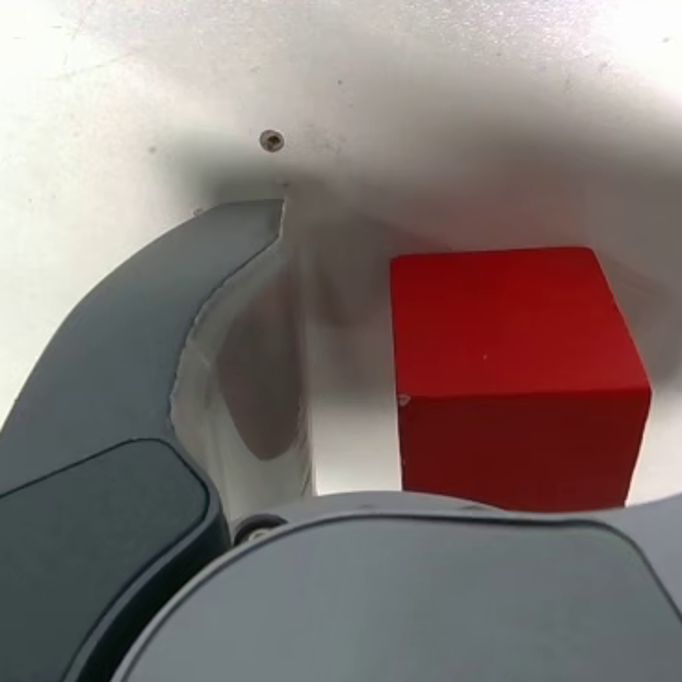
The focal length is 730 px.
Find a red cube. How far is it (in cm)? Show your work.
Location: (519, 376)
Endpoints: (397, 387), (646, 374)
Size in the image = √((646 − 397)² + (387 − 374)²) = 249 px
Actual size ≈ 3.9 cm
Distance from the camera = focal length × actual size ÷ size in the image = 730 × 3.9 ÷ 249 = 11.4 cm
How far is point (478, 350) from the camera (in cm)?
12.2
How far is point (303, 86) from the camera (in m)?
0.129
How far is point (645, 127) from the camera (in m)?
0.128
